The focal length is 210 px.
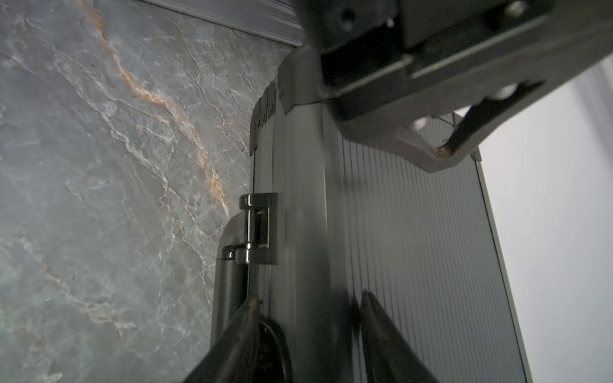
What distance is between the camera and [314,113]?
0.103 metres

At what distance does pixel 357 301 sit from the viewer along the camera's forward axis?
0.303ft

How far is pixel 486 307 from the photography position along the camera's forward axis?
156 millimetres

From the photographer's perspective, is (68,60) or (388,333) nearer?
(388,333)

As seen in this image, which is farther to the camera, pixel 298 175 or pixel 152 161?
pixel 152 161

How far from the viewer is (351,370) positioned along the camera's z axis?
0.082 meters

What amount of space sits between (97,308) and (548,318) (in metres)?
0.583

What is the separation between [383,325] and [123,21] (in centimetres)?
24.2

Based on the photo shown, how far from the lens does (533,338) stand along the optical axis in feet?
1.213

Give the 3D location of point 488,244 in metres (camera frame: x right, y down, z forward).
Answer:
(0.153, 0.045, 0.181)

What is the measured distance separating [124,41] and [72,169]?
94mm

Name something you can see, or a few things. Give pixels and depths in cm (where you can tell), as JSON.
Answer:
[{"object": "chrome latch", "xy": [260, 225], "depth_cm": 11.6}, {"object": "handle", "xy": [228, 281]}]

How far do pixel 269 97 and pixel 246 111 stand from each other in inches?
2.37

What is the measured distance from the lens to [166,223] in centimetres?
14.6

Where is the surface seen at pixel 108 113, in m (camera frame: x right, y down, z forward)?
(-0.132, -0.046, 0.142)

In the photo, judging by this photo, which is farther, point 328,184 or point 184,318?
point 184,318

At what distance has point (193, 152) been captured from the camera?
0.164 meters

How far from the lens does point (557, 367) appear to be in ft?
1.170
